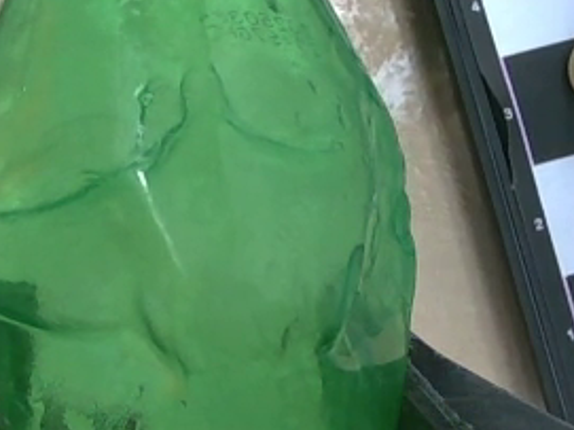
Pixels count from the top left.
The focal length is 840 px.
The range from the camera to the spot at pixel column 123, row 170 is 7.7 centimeters.
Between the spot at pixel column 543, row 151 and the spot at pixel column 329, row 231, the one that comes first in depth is the spot at pixel column 329, row 231.
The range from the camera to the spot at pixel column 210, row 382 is 8.1 centimeters.
